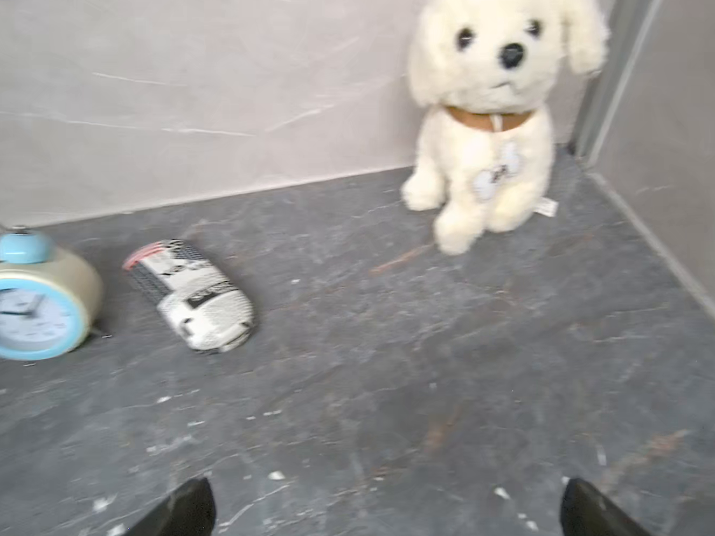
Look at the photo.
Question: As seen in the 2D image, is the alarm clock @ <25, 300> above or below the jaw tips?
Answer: Above

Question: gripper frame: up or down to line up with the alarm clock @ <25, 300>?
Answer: Down

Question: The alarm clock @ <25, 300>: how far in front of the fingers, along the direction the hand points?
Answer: Around 7.3 in

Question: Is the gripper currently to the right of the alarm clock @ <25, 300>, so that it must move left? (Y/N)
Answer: Y

